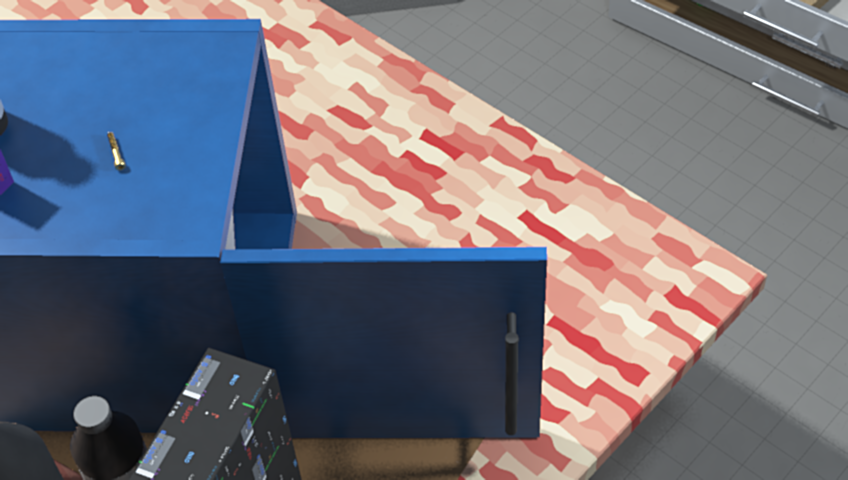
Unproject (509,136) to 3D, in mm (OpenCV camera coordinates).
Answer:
(100, -121, 1567)

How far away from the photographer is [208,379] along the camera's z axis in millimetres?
1125

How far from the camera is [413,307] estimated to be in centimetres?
114.5

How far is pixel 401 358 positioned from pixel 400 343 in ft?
0.079

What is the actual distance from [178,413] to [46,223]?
0.650 feet

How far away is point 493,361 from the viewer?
1.208 metres

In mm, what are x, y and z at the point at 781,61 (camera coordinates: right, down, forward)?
(664, -332, 2498)

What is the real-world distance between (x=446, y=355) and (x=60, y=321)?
34.4 cm

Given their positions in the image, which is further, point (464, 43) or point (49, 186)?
point (464, 43)

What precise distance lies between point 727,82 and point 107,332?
158.5 cm

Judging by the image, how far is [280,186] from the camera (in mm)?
1449

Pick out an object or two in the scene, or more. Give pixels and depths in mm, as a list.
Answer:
- bottle (105, 442): 1174 mm

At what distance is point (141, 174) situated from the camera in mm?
1166

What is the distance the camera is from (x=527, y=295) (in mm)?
1128

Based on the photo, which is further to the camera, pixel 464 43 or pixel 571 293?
pixel 464 43

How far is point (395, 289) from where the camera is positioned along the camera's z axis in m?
1.126

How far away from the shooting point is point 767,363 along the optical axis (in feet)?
6.912

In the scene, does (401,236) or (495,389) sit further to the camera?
(401,236)
